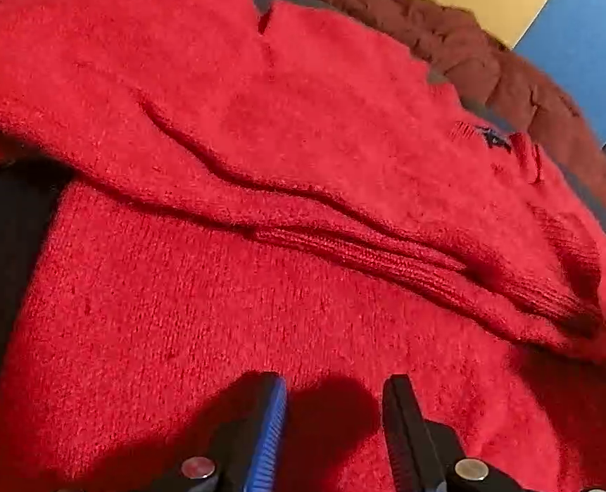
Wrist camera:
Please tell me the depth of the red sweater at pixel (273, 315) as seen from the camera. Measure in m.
0.134 metres
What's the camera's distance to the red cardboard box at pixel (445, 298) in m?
Red cardboard box not found
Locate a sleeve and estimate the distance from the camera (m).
(217, 146), 0.139 metres
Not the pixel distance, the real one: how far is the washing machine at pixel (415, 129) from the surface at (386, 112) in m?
Not in this picture
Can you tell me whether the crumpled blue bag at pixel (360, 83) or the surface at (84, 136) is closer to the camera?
Crumpled blue bag not visible
